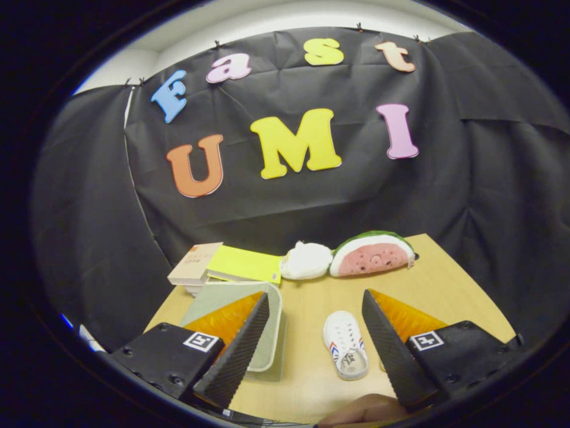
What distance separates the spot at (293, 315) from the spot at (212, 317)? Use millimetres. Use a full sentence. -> The direct distance between the spot at (293, 315) and the spot at (212, 317) works out to 432 millimetres.
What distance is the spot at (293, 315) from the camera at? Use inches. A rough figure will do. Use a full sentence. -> In camera coordinates, the spot at (293, 315) has a depth of 18 inches.
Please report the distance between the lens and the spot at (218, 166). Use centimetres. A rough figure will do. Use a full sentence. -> The camera is separated from the spot at (218, 166) by 75 centimetres.
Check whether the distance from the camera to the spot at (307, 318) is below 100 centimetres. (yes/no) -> yes
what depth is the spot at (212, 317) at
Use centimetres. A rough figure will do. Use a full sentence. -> Looking through the camera, the spot at (212, 317) is about 10 centimetres away.
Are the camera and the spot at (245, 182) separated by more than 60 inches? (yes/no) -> no
